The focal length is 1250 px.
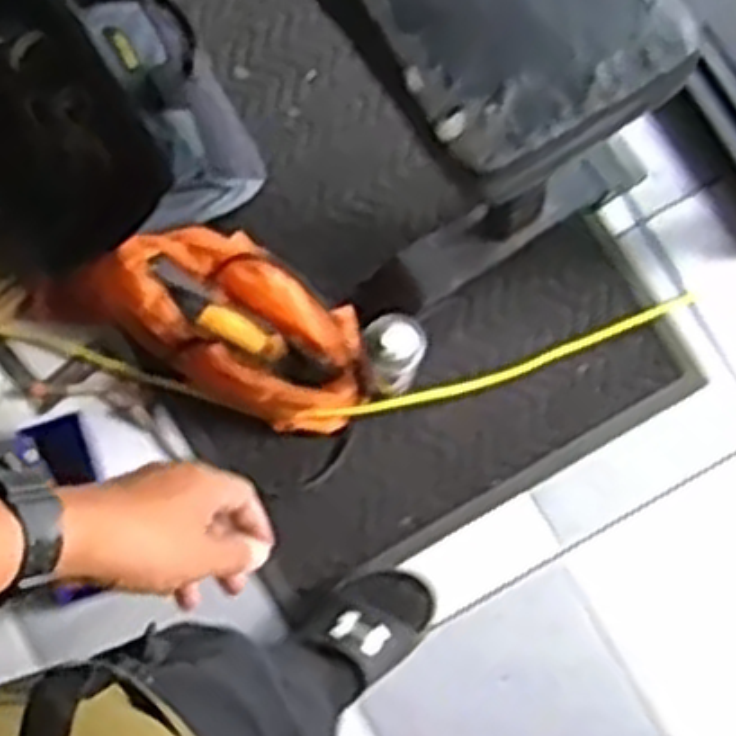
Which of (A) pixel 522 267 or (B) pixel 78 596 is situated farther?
(A) pixel 522 267

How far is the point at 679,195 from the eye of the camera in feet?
5.177

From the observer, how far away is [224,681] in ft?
2.396

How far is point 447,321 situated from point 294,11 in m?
0.437

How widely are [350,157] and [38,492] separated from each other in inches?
41.76

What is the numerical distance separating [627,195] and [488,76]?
1.669 ft

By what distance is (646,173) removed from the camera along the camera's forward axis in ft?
5.164

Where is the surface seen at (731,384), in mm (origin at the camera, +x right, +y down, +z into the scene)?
(437, 20, 1543)

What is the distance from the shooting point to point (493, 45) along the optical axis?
1.114 metres

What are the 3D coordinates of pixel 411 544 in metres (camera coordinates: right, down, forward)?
(0.051, 0.209, 1.483)

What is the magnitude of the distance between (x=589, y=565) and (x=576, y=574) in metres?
0.019

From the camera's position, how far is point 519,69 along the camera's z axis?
44.04 inches

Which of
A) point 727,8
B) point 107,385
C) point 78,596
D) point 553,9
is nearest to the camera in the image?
point 553,9

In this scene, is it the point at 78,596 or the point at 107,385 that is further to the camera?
the point at 107,385

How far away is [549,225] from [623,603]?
1.501ft

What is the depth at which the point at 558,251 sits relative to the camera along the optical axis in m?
1.564

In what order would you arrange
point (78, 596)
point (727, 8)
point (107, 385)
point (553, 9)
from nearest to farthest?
point (553, 9) → point (78, 596) → point (107, 385) → point (727, 8)

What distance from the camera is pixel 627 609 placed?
150.3 cm

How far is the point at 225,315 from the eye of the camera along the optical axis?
4.794 ft

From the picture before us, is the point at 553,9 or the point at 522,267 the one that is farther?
the point at 522,267

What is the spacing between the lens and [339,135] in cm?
156.1

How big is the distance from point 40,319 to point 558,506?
2.180 feet

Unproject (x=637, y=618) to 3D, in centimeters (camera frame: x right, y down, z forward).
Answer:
(31.8, 29.6, 150.0)
